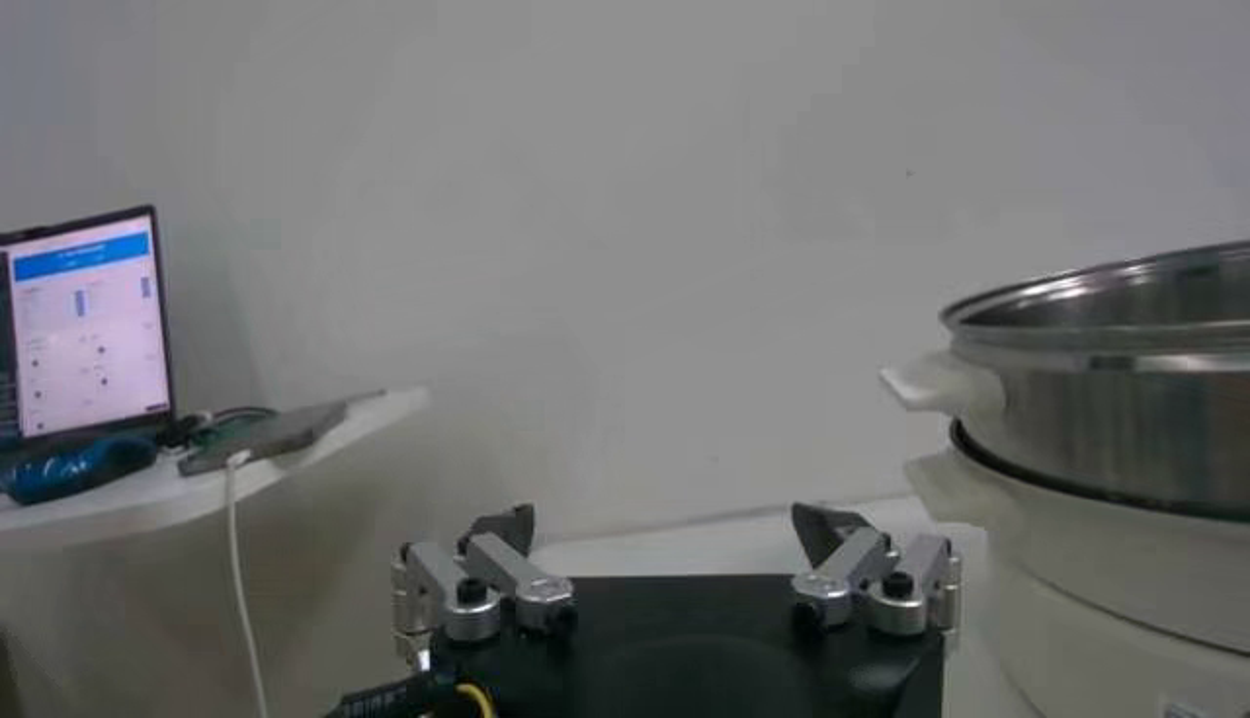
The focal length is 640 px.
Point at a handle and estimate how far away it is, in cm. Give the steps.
Location: (944, 385)
Edges: (883, 384), (1000, 384)
Span in pixels = 1000 − 883 = 117 px
True span ≈ 5.9 cm
Depth = focal length × true span / span in pixels = 640 × 5.9 / 117 = 32.3 cm
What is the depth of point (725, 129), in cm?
65.0
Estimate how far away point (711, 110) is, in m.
0.649
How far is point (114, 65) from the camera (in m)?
0.752
